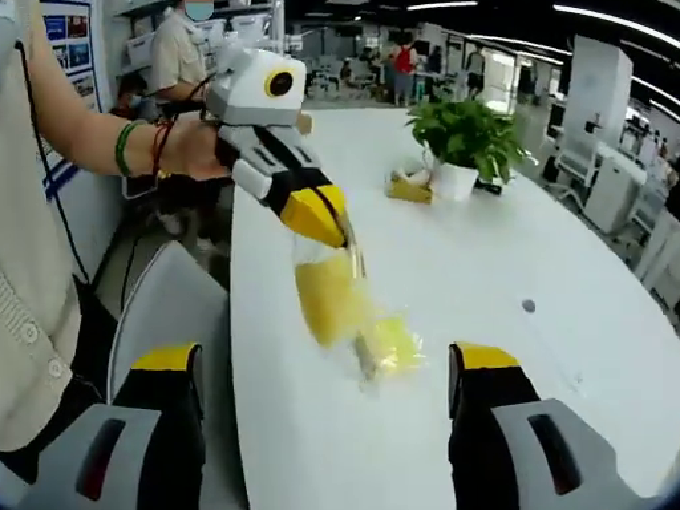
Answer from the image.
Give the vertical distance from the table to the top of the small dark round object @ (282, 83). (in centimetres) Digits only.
40
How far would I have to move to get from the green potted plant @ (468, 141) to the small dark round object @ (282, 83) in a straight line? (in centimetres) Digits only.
64
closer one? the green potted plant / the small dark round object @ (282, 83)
small dark round object
